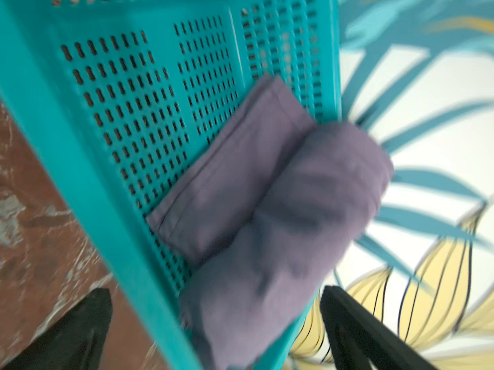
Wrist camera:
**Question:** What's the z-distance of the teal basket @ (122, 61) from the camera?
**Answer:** ~7.0 inches.

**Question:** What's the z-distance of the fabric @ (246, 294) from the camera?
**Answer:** ~6.9 inches.

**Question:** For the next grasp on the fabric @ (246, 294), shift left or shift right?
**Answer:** Right.

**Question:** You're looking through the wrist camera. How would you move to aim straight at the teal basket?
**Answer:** Left: 2.9 inches, up: 3.1 inches.

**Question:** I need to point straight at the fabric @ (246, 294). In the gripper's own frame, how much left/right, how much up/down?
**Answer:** Right: 1.0 inches, down: 2.9 inches.

